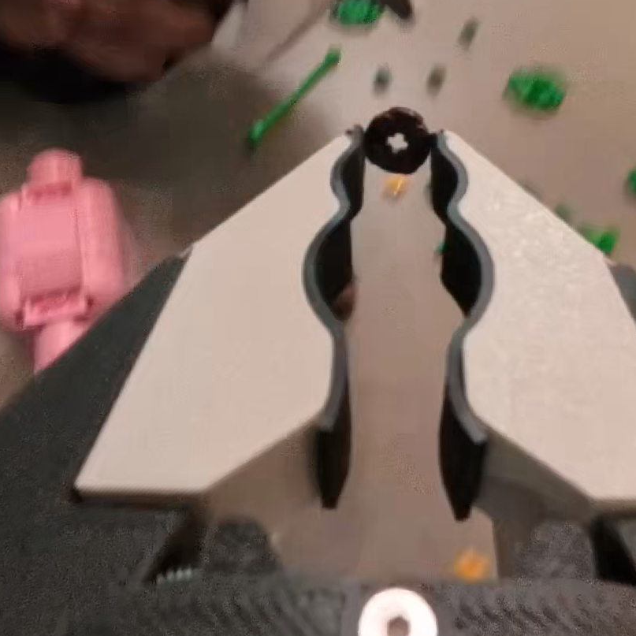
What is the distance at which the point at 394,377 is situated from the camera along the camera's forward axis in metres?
0.232

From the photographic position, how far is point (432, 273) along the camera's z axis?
0.817 ft

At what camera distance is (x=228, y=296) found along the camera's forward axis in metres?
0.090

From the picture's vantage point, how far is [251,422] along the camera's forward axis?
0.248ft

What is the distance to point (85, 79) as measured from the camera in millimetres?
259

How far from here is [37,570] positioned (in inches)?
2.63

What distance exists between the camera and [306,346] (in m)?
0.083

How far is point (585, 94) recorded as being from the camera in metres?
0.290

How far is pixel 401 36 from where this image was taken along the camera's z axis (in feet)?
0.998

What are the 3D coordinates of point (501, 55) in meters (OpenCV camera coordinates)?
(0.095, -0.136, 0.300)
